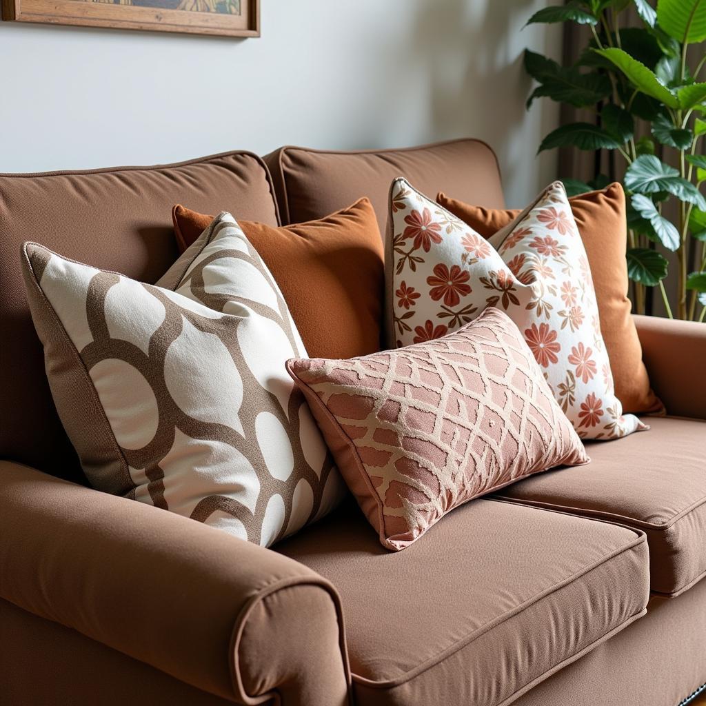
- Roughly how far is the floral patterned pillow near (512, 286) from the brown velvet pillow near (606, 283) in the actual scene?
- 0.36 m
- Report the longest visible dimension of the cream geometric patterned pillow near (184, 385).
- 0.55 m
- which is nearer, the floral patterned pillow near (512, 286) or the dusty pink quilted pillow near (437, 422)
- The dusty pink quilted pillow
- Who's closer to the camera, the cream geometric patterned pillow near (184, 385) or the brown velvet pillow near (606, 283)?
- The cream geometric patterned pillow
